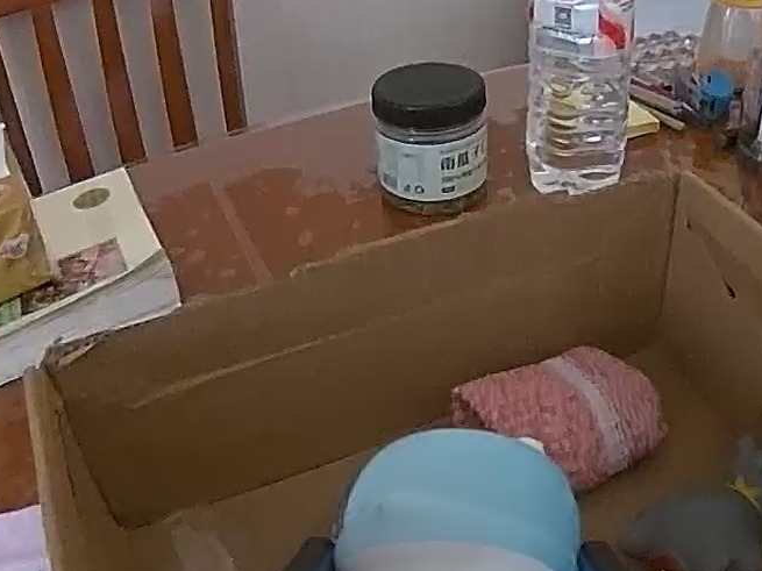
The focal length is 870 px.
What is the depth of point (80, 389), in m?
0.313
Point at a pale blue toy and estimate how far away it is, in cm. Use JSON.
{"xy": [458, 525], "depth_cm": 12.7}
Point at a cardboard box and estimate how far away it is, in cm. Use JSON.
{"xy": [207, 435], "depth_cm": 35.4}
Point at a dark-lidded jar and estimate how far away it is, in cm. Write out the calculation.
Position in the image: (426, 109)
Edge pixels: (376, 141), (486, 137)
Size in the image = sqrt((486 - 376)^2 + (141 - 137)^2) = 110 px
Real size: about 6.8 cm
Distance from the camera = focal length * real size / size in the image = 870 * 6.8 / 110 = 53.8 cm
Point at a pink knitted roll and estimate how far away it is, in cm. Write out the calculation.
Position in the image: (595, 414)
Edge pixels: (500, 372), (649, 452)
Size in the image = sqrt((649 - 500)^2 + (452 - 372)^2) = 169 px
Real size: about 7.5 cm
Distance from the camera = focal length * real size / size in the image = 870 * 7.5 / 169 = 38.6 cm
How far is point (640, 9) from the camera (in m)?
1.117
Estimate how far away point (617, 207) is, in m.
0.376
